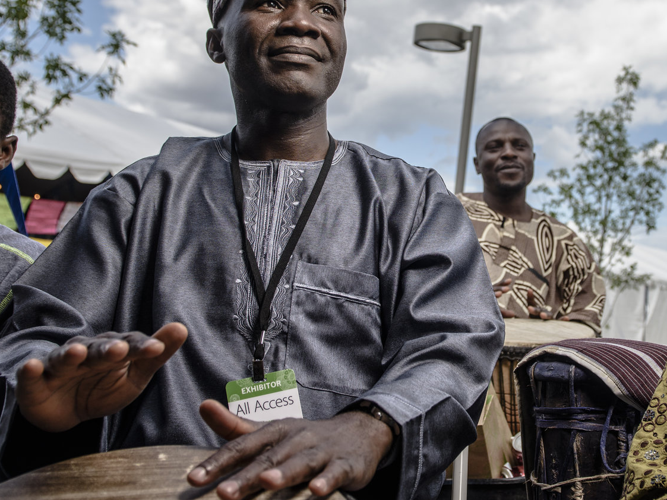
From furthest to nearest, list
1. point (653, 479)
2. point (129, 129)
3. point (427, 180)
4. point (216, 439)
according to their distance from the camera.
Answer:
point (129, 129)
point (427, 180)
point (216, 439)
point (653, 479)

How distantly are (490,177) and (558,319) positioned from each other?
145 cm

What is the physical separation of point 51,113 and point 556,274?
329 inches

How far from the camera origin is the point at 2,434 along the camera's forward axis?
1638mm

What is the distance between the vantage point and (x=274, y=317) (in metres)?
1.83

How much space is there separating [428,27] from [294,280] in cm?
587

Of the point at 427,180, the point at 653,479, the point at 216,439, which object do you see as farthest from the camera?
the point at 427,180

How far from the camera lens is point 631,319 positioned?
1380cm

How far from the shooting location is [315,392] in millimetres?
1763

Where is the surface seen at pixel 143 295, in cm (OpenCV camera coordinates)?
(-45, 11, 195)

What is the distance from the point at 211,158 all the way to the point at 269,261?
398mm

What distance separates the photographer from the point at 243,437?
133 cm

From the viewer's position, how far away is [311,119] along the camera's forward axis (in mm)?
2124

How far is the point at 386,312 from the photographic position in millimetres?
1878

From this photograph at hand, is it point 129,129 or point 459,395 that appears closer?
point 459,395

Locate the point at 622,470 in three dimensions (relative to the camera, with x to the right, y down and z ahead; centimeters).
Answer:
(77, 59, 197)

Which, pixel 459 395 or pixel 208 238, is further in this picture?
pixel 208 238

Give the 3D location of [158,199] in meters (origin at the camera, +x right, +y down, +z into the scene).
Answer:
(-0.43, -0.12, 2.04)

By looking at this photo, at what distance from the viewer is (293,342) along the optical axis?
71.0 inches

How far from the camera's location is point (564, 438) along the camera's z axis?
2.06 metres

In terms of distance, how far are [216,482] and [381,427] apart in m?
0.33

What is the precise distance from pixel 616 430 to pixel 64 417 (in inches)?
53.0

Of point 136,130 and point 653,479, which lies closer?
point 653,479
